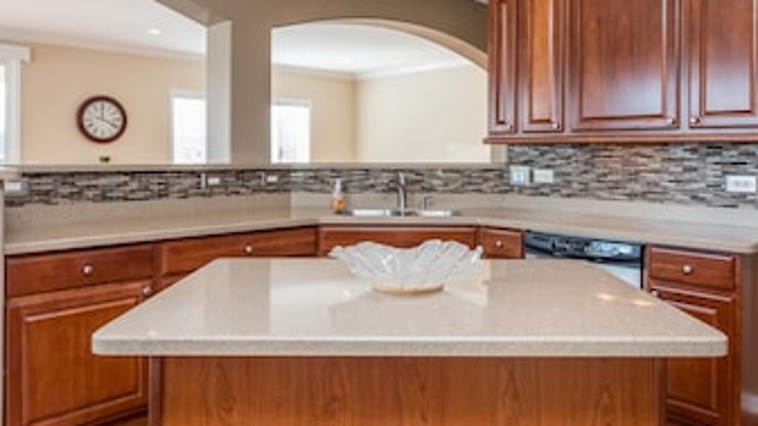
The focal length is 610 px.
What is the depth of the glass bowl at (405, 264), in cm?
150.6
